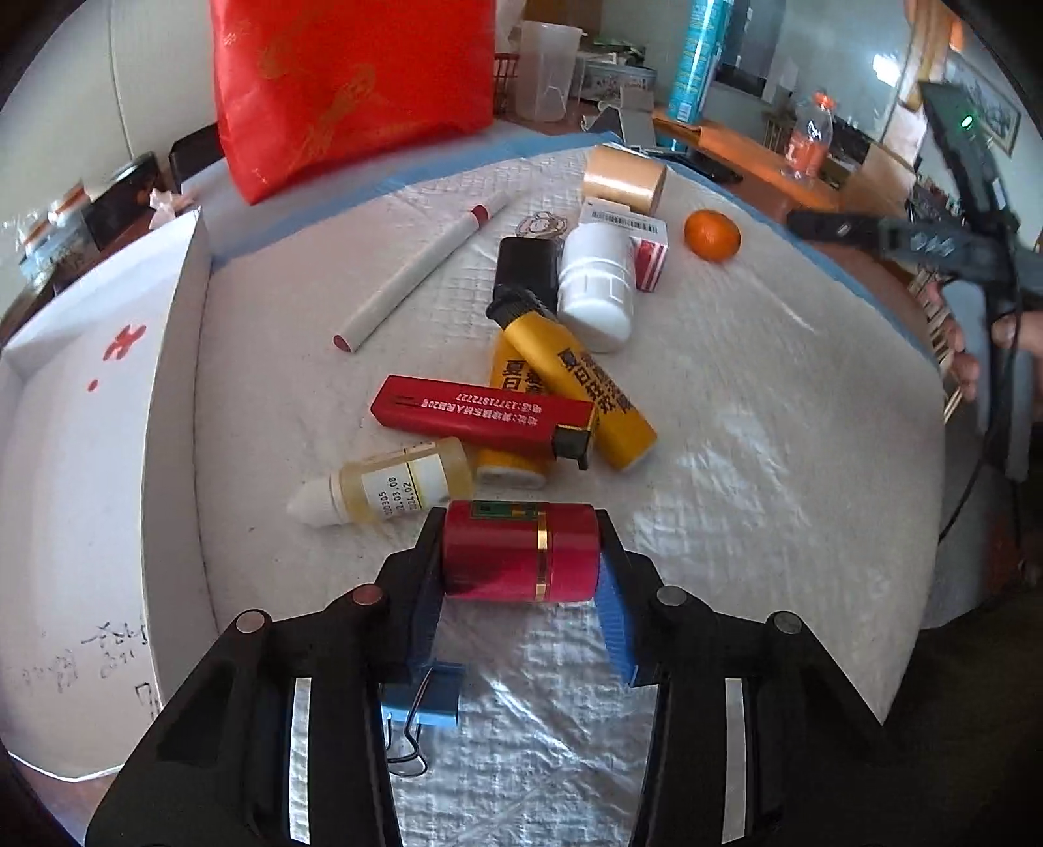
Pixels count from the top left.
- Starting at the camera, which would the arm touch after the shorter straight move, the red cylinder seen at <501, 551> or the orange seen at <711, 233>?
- The red cylinder
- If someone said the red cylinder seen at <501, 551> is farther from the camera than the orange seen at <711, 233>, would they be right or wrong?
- Wrong
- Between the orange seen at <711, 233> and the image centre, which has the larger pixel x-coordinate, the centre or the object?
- The object
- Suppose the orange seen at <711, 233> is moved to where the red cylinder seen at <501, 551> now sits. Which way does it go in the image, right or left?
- Left
